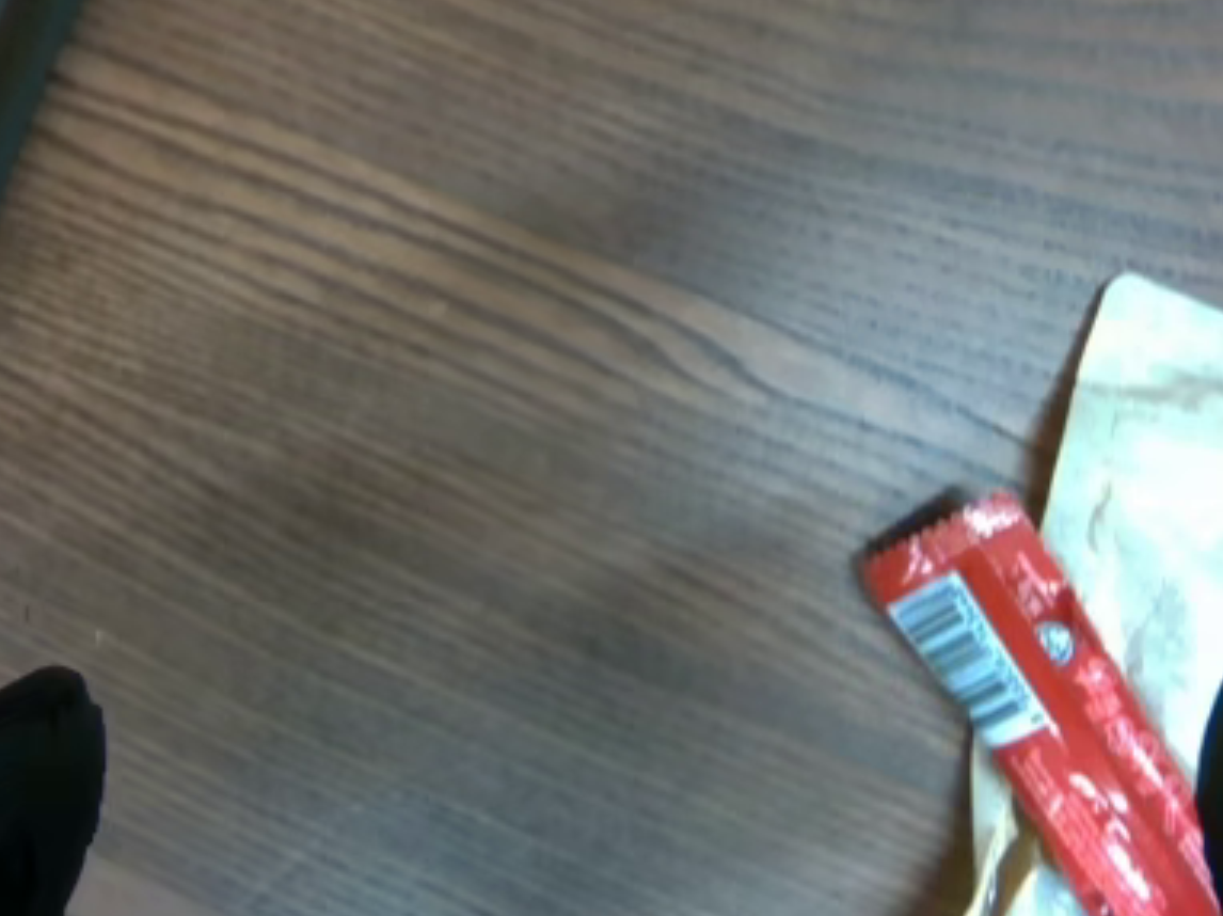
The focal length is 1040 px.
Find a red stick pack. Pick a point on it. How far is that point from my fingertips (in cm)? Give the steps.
Where the fingertips would meet: pixel (627, 730), depth ≈ 9.5 cm
Red stick pack: pixel (1038, 712), depth ≈ 20.0 cm
Forward = object depth − fingertip depth = 20.0 − 9.5 = 10.5 cm
Right of the fingertips ≈ 7.8 cm
Down from the fingertips ≈ 3.4 cm
Straight-line distance = √(forward² + right² + down²) = √(10.5² + 7.8² + 3.4²) = 13.5 cm
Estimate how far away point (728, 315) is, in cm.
22.4
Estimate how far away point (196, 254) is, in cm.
22.8
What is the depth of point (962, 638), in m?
0.20
